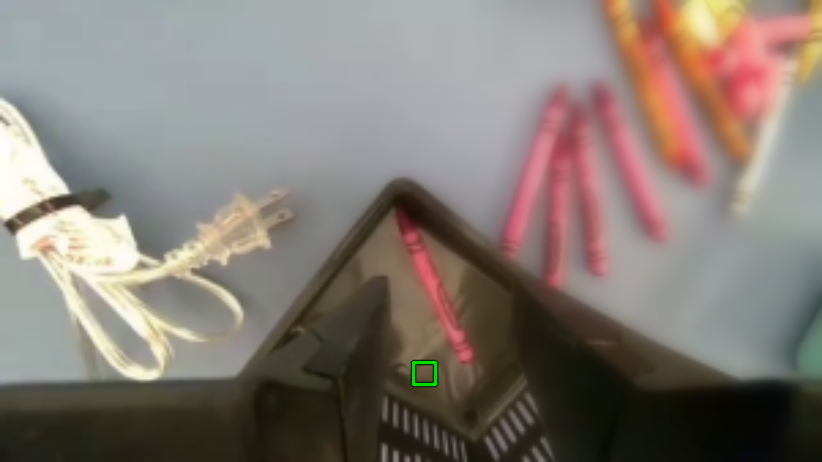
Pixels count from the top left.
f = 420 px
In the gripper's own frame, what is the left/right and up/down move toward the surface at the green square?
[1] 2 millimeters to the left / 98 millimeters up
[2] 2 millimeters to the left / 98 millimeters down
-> [2] 2 millimeters to the left / 98 millimeters down
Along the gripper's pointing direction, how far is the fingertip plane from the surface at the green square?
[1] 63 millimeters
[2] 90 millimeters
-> [2] 90 millimeters
